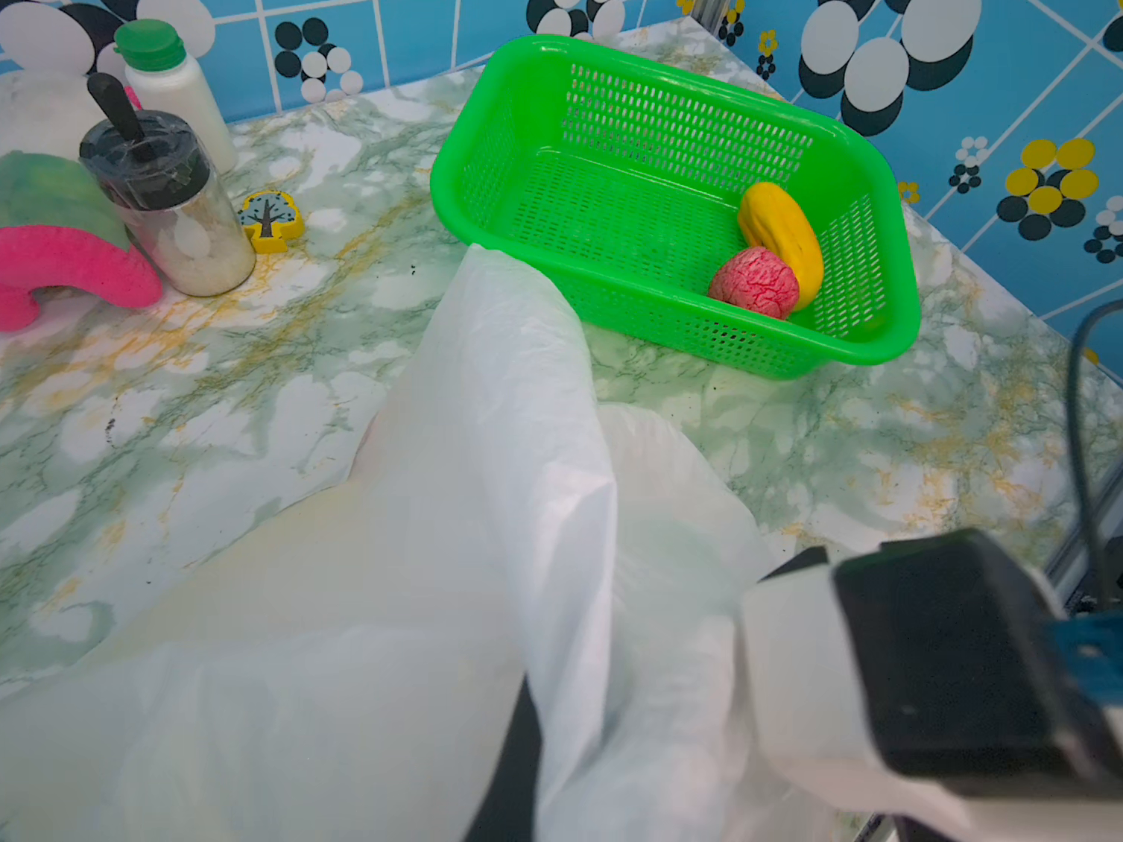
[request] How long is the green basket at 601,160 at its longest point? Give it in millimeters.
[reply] 374 millimeters
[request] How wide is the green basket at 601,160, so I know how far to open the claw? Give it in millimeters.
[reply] 250 millimeters
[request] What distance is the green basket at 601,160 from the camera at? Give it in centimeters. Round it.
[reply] 54 centimeters
